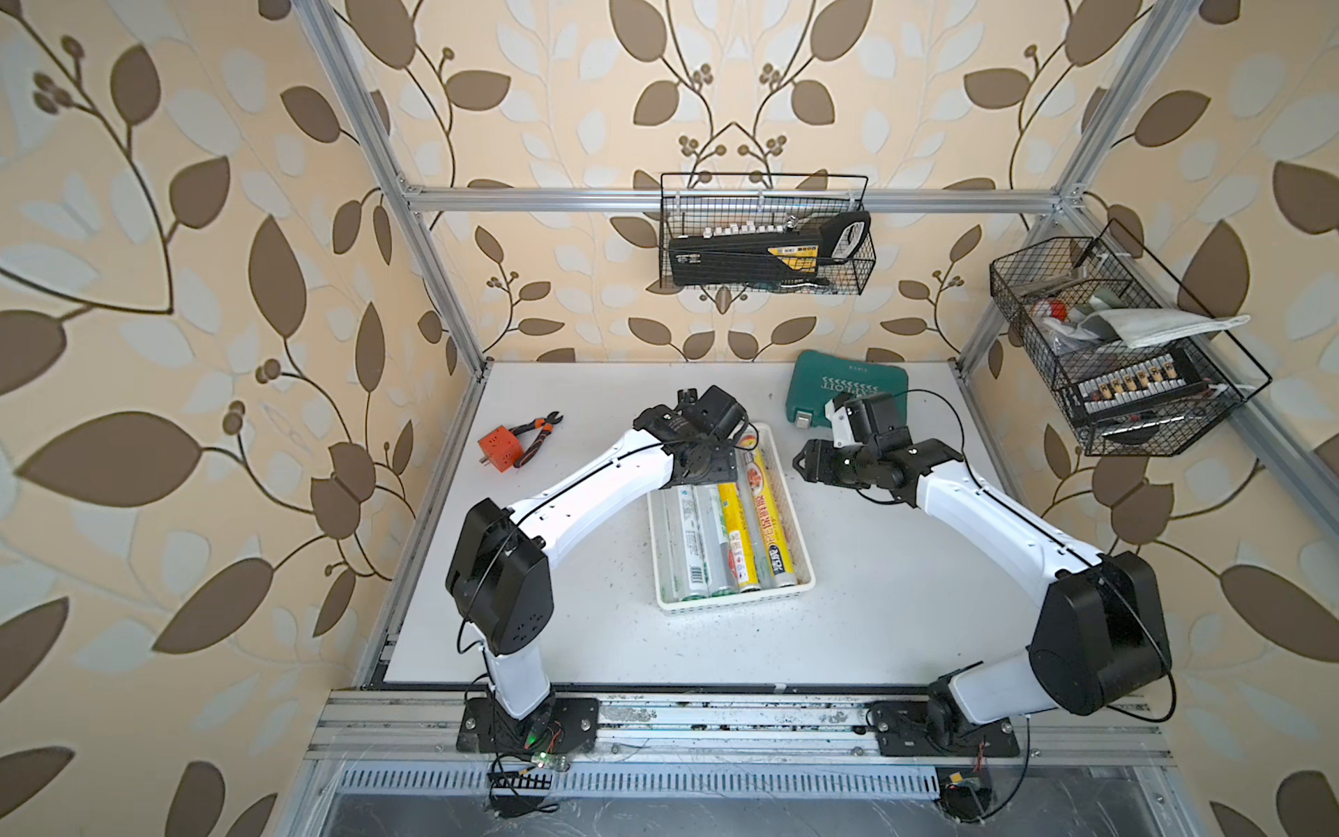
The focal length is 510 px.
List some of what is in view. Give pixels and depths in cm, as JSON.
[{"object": "green white wrap roll", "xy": [668, 538], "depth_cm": 89.1}, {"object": "white paper in basket", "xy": [1137, 328], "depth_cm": 64.5}, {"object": "green plastic tool case", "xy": [814, 379], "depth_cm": 115.5}, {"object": "black yellow tool in basket", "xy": [796, 250], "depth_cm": 82.3}, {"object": "orange black cutting pliers", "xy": [545, 425], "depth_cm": 110.1}, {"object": "aluminium front rail", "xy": [348, 729], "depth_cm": 76.3}]
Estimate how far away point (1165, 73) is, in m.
0.758
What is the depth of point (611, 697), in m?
0.784
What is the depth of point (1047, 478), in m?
0.992
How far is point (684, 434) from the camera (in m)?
0.587
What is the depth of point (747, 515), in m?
0.922
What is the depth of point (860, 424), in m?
0.697
